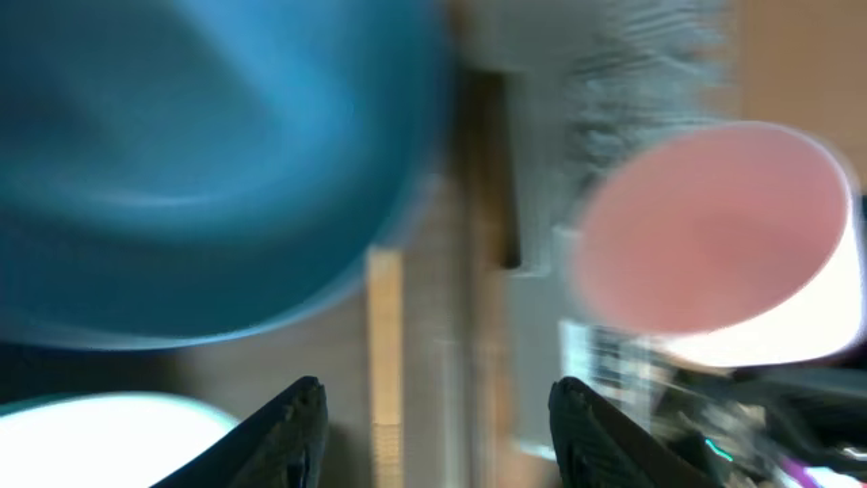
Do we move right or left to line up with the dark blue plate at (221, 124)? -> Left, that's it.
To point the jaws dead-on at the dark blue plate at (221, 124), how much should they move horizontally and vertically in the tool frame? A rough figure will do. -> You'd move 0.09m to the left and 0.04m up.
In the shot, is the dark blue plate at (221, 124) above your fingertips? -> Yes.
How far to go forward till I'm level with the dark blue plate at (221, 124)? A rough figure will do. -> Something like 0.11m.
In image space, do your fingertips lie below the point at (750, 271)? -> Yes.
